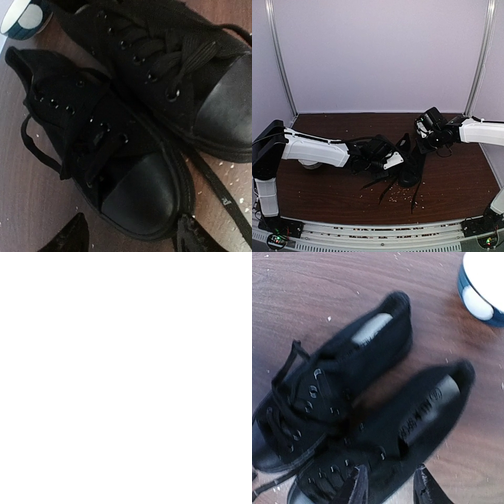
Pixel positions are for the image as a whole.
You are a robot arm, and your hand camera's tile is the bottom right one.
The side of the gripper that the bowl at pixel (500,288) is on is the right.
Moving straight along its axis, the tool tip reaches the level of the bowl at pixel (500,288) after 119mm.
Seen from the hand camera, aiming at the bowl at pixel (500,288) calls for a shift up.
